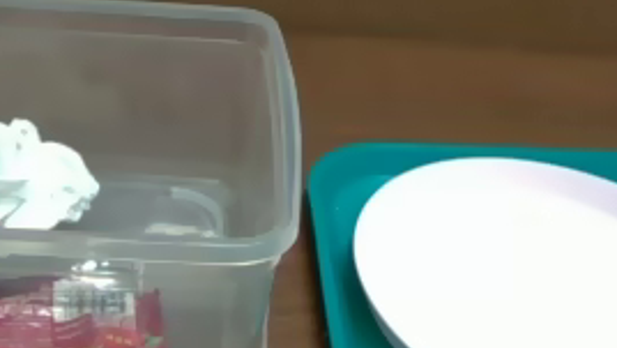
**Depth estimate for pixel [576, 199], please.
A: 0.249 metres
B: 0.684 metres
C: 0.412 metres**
C

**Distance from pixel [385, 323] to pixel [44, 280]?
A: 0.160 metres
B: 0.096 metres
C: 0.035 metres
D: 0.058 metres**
A

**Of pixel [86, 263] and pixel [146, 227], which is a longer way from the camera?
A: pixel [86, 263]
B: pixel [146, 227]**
B

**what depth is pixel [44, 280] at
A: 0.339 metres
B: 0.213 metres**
B

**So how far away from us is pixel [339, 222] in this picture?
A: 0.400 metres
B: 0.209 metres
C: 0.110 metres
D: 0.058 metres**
A

